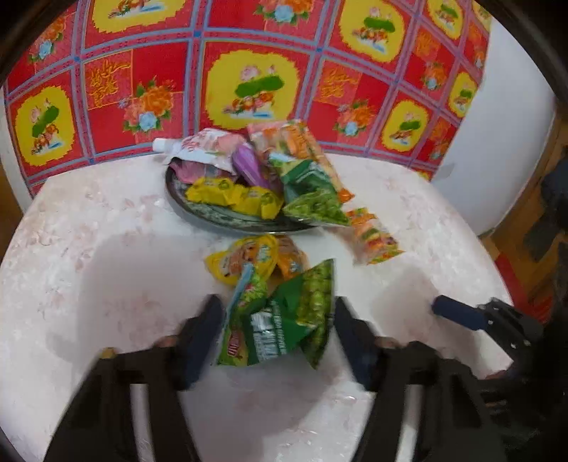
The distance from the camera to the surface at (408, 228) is 22 centimeters.
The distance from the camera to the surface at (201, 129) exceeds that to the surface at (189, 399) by 15 centimeters.
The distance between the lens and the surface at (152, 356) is 6 centimeters.
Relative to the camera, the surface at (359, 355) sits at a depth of 7 centimeters.
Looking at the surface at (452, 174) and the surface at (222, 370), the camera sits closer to the surface at (222, 370).
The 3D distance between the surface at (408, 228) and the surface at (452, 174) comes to 50 centimeters.
